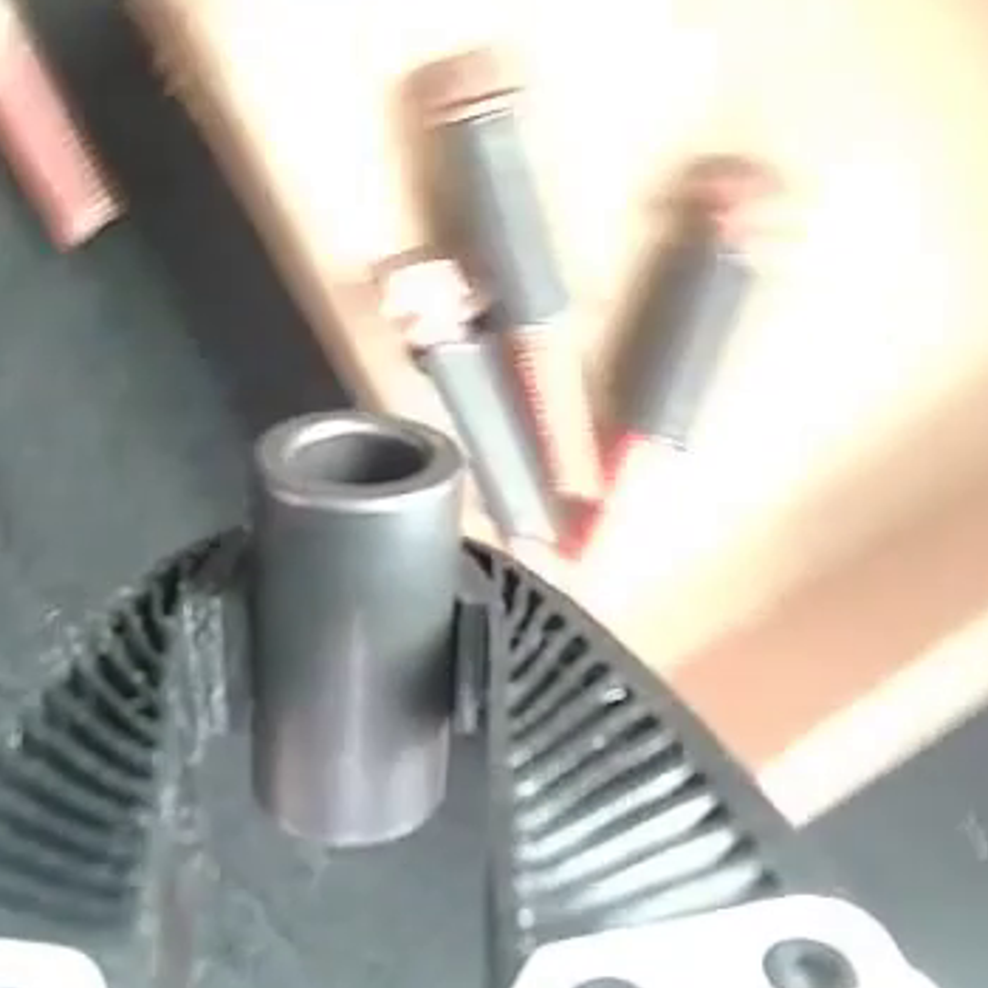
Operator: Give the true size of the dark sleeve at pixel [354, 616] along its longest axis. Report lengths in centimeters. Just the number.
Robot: 4.2
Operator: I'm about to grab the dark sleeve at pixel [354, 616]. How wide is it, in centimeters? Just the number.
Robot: 1.9
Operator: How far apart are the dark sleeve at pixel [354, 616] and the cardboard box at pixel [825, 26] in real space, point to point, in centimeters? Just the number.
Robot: 18.0
